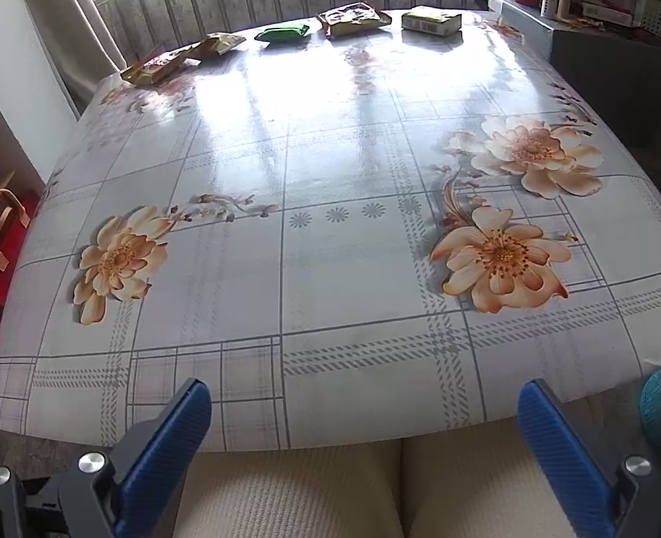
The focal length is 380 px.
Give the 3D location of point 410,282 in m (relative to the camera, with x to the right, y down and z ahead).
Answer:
(0.046, 0.007, 0.215)

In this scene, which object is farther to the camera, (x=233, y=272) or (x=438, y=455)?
(x=233, y=272)

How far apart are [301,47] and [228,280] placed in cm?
39.0

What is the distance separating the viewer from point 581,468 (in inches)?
2.46

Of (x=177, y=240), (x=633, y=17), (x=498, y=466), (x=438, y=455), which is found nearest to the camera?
(x=498, y=466)

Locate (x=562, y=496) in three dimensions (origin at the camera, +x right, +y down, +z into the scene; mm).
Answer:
(56, 56, 68)

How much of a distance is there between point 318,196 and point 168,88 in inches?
14.02

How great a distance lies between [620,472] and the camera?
55mm

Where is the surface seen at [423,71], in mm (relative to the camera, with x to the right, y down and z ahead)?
(100, -222, 376)

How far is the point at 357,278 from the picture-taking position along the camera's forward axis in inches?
8.75

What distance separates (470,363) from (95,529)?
0.581 ft

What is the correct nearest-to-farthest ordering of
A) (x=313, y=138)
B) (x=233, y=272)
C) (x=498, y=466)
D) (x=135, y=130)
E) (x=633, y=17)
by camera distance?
(x=498, y=466), (x=233, y=272), (x=313, y=138), (x=135, y=130), (x=633, y=17)

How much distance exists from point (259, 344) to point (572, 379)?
172mm

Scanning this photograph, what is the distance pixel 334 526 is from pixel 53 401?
0.655ft

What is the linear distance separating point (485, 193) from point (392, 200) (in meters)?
0.067

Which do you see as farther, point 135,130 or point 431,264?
point 135,130

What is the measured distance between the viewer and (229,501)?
174mm

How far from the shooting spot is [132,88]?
0.501m

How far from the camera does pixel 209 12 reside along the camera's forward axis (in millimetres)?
1710

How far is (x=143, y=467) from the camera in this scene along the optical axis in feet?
0.228

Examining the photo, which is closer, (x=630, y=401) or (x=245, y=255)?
(x=245, y=255)

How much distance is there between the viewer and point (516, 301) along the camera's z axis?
0.643 ft

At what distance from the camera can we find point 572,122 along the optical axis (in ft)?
0.944
